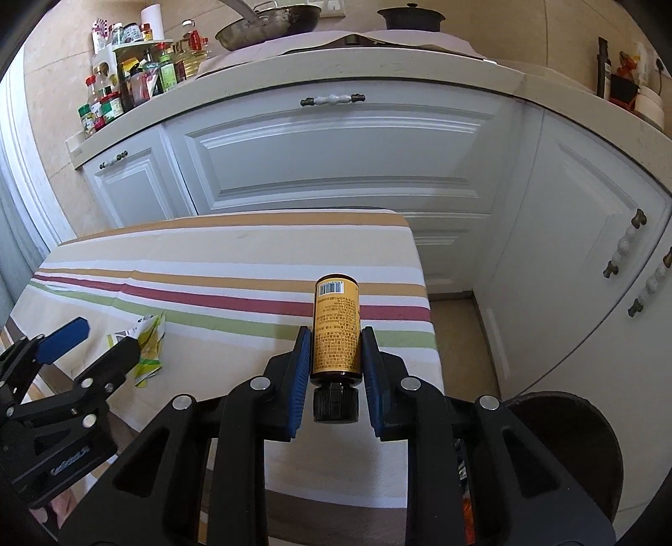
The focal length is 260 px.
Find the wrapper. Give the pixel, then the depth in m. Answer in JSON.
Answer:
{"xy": [147, 344], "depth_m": 0.147}

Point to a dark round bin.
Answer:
[566,453]

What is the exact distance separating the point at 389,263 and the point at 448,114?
16.63 inches

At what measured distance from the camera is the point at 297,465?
10.4 cm

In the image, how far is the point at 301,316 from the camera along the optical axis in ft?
0.570

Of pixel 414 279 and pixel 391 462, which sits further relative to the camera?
pixel 414 279

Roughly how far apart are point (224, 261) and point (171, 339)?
0.290 ft

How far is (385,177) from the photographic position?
0.544 m

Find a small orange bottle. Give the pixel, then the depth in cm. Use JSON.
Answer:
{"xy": [336, 328], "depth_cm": 11.5}

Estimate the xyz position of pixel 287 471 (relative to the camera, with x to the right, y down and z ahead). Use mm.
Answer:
(-25, 103, 102)

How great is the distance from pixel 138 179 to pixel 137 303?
0.544m

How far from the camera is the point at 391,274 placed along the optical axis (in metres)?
0.195

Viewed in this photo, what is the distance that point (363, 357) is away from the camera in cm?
10.3

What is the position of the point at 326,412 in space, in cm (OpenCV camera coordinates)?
(-0.4, 5.9, 9.6)

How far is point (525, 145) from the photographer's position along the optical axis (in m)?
0.411

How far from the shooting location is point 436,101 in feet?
1.325

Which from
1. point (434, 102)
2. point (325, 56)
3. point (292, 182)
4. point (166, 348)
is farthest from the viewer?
point (292, 182)

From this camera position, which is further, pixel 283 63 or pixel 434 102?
pixel 434 102

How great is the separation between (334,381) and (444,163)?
1.792ft

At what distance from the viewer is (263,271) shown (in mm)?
209
